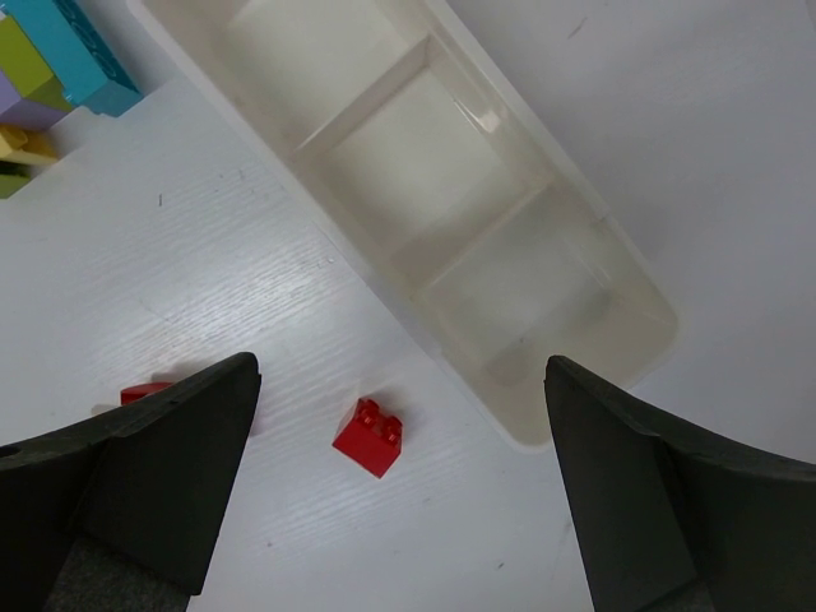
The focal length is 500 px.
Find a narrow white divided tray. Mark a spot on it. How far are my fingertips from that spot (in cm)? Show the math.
Where the fingertips would meet: at (399, 366), depth ~ 14.9 cm
Narrow white divided tray: at (380, 114), depth ~ 25.9 cm
Forward = object depth - fingertip depth = 25.9 - 14.9 = 11.0 cm
Right of the fingertips ~ -1.4 cm
Down from the fingertips ~ -11.7 cm
Straight-line distance = sqrt(forward**2 + right**2 + down**2) = sqrt(11.0**2 + (-1.4)**2 + (-11.7)**2) = 16.1 cm
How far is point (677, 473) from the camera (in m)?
0.073
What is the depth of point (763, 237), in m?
0.275
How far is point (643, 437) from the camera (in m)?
0.085
